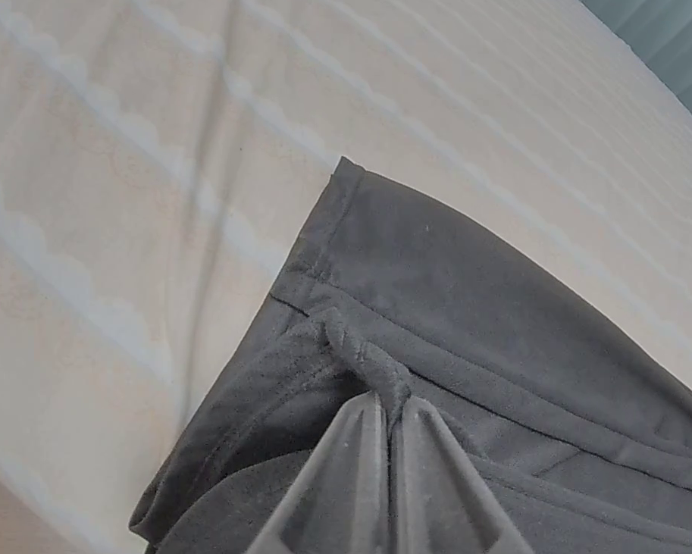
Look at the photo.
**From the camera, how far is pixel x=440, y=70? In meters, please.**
About 0.326 m.

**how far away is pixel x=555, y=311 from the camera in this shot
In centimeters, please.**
It's roughly 22.4 cm from the lens.

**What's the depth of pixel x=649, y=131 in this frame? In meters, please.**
0.562 m or so.

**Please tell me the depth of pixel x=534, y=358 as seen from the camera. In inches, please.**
Roughly 8.3 in from the viewpoint.

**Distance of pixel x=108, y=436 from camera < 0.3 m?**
Yes

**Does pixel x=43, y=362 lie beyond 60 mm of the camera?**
Yes

